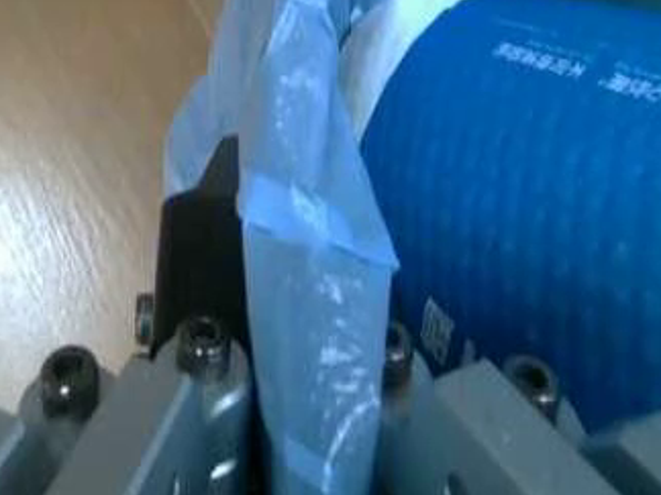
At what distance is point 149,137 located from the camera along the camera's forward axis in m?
0.366

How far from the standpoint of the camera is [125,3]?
1.209ft

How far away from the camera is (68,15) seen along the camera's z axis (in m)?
0.359

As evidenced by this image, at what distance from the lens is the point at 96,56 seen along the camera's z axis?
362 mm

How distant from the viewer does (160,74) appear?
1.217 feet

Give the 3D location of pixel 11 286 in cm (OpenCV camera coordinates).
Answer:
(-17.3, 1.7, 34.0)

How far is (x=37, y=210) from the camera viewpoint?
346 mm

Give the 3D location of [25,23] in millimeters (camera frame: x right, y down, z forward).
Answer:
(-174, -96, 352)

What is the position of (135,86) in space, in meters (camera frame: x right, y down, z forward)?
(-0.111, -0.069, 0.366)

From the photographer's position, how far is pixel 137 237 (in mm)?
360

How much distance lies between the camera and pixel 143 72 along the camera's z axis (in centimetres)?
36.9

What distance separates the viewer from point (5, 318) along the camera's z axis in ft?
1.108
